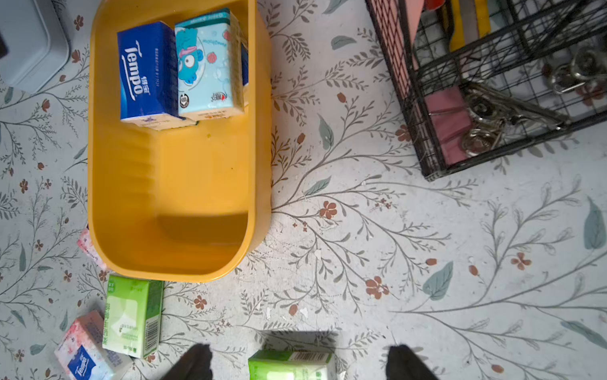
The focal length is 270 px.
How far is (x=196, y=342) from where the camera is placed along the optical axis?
0.279m

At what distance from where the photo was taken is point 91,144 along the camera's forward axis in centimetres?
24.2

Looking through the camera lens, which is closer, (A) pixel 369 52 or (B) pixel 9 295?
(A) pixel 369 52

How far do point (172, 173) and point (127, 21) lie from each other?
0.137 m

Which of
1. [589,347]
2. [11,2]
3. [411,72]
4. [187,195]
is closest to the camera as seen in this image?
[411,72]

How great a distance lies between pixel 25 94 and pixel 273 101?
37.1 cm

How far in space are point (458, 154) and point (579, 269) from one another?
0.122 m

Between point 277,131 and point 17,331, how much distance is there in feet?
1.423

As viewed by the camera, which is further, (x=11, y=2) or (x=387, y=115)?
(x=11, y=2)

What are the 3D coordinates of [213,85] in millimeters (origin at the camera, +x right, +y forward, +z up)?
(-73, 224, 79)

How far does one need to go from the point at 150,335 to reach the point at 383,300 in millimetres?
238

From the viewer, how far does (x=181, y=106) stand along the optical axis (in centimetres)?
23.2

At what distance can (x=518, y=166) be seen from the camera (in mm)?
215

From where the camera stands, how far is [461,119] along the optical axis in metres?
0.205

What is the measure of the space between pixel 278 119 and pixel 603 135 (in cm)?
25.8

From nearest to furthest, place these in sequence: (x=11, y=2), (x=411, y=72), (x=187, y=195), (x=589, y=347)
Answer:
(x=411, y=72)
(x=589, y=347)
(x=187, y=195)
(x=11, y=2)

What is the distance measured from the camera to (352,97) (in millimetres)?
253

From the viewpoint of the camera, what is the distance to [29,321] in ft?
1.137

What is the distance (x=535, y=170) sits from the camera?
0.212 meters

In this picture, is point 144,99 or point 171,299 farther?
point 171,299

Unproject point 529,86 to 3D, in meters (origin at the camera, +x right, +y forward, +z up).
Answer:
(0.175, 0.214, 0.074)

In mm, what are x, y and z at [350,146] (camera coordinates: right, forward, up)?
(43, 251, 37)

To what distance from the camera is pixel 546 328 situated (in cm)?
20.1
